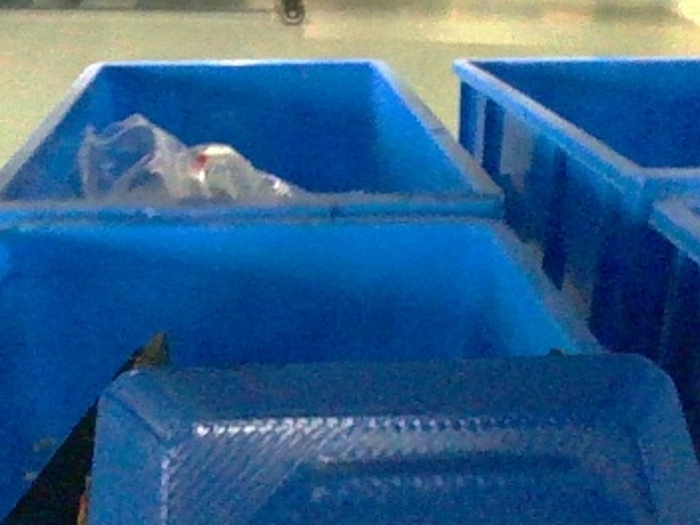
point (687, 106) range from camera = 1016 millimetres
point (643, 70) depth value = 992 millimetres
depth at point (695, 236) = 487 millimetres
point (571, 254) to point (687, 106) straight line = 455 millimetres
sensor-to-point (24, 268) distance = 489 millimetres
